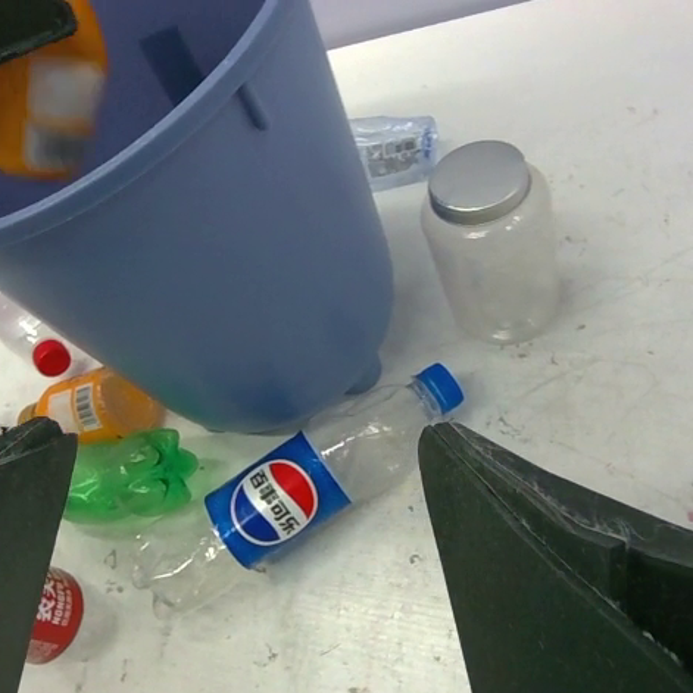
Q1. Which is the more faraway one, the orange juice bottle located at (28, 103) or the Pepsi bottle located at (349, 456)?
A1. The Pepsi bottle.

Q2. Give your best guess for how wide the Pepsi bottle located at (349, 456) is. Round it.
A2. 0.05 meters.

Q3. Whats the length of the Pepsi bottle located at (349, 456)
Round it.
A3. 0.23 meters.

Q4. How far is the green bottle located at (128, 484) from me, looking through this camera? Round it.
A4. 0.43 meters.

